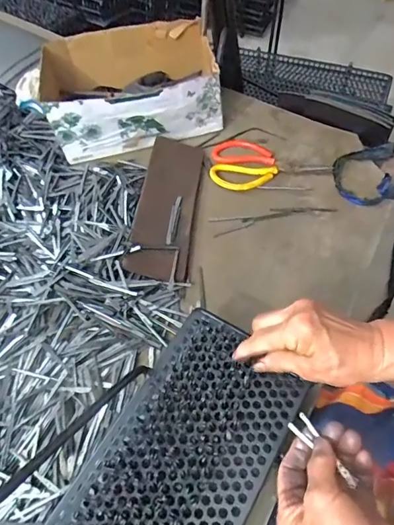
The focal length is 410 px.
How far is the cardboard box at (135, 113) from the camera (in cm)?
71.3
